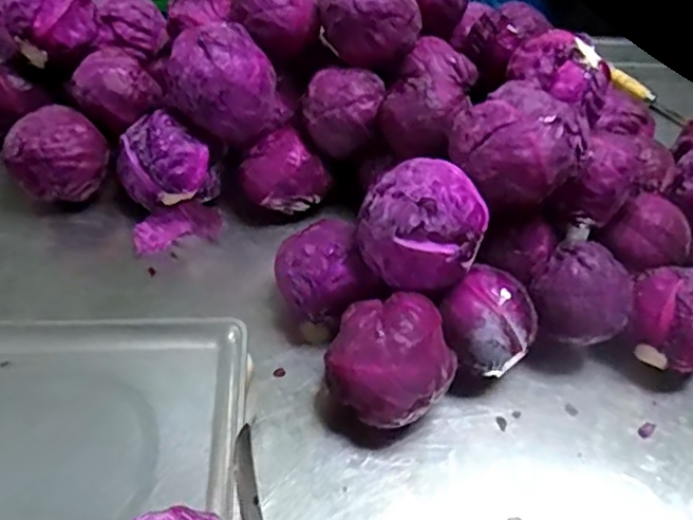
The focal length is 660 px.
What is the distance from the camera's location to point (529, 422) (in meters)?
0.619

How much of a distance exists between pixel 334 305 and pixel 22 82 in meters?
0.519

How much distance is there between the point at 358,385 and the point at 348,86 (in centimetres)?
33.2

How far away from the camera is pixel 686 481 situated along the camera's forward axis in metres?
0.580

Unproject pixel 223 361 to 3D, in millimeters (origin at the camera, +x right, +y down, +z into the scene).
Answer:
(-96, 80, 514)

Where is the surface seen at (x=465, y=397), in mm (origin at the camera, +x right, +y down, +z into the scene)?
(116, 134, 639)

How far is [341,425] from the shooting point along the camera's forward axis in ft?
1.978

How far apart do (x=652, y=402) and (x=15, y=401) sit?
56.3 centimetres

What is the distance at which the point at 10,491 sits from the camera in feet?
1.443

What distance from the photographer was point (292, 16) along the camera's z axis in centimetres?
73.2

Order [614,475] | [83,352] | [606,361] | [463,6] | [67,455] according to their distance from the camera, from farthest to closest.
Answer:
[463,6] > [606,361] > [614,475] > [83,352] > [67,455]

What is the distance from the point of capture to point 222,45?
0.694m

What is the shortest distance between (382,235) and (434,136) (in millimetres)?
171

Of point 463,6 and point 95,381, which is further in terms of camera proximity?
point 463,6

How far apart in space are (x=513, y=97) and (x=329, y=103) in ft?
0.661

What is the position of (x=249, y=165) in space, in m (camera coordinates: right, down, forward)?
(-0.111, -0.109, 0.757)

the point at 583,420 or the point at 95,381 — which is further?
the point at 583,420

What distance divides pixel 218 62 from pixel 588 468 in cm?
53.3

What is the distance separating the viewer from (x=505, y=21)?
0.758 meters

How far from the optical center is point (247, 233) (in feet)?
2.608

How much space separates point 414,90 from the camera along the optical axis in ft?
2.189

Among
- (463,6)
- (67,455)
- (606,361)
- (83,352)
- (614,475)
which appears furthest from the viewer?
(463,6)
